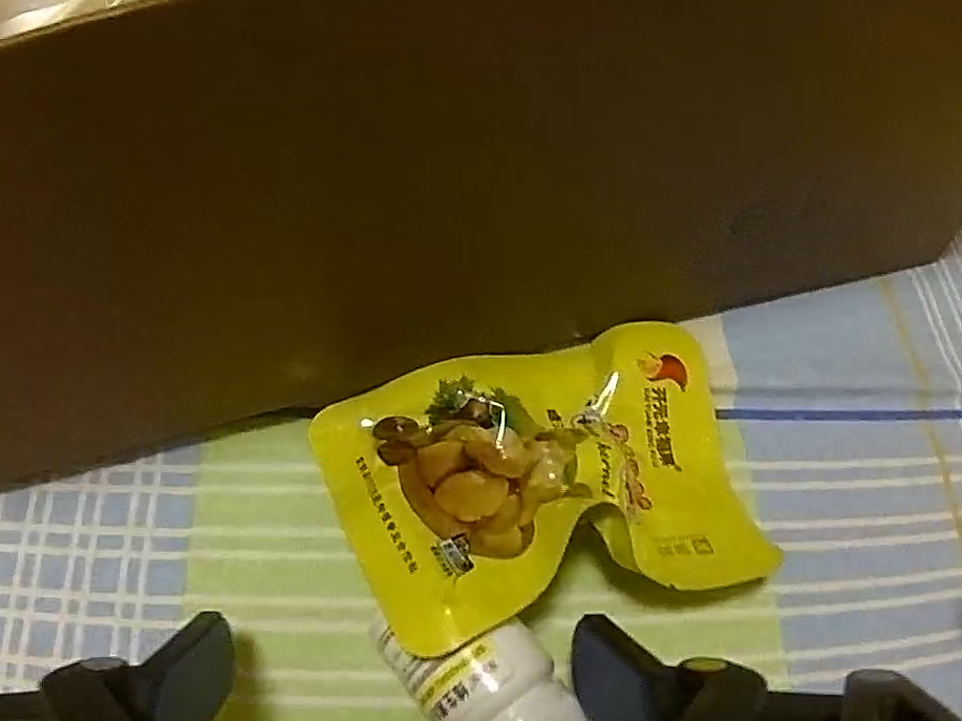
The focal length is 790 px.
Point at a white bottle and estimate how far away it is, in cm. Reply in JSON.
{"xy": [495, 697], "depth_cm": 14.3}
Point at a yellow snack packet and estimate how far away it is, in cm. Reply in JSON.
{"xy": [466, 469], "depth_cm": 17.2}
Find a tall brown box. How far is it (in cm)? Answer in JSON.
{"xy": [87, 242], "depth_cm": 12.7}
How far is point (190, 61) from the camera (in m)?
0.102
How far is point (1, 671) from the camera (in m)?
0.165
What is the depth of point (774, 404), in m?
0.205
